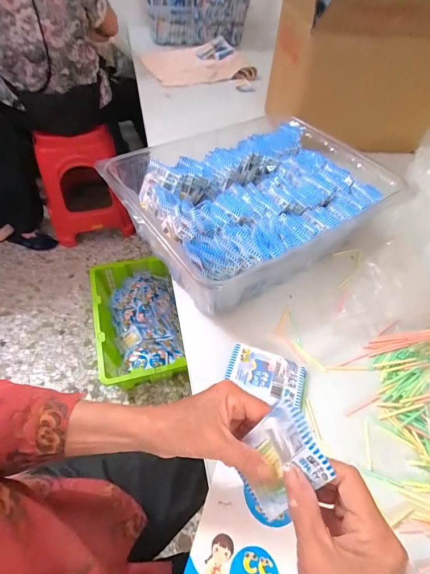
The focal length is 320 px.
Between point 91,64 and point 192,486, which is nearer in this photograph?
point 192,486

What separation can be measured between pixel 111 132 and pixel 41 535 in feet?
4.124

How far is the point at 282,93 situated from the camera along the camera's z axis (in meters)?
0.922

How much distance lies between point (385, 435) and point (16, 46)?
1.211m

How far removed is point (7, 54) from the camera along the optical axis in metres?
0.886

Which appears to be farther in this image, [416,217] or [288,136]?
[288,136]

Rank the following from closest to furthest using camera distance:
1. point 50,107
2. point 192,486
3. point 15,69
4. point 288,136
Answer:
point 192,486
point 288,136
point 15,69
point 50,107

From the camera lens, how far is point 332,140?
2.075 feet

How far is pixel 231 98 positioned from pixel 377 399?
98.1 centimetres

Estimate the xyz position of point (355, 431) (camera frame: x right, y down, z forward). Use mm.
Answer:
(183, 189, 418)

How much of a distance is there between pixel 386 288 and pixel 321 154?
0.989 feet

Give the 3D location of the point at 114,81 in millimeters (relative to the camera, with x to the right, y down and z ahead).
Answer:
(-340, -696, 1082)

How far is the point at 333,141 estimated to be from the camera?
632 millimetres

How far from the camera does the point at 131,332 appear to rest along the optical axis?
1.135 metres

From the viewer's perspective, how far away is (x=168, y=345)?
1.108 m

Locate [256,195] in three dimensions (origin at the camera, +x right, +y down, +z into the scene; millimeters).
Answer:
(77, -172, 600)

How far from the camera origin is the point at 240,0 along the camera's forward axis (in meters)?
1.209

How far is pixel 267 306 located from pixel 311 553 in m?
0.354

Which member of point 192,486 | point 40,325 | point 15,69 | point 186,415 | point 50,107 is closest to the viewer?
point 186,415

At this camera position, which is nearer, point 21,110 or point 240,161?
point 240,161

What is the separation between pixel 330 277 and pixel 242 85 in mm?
806

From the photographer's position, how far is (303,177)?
62.9cm

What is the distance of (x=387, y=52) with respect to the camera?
66.8 cm
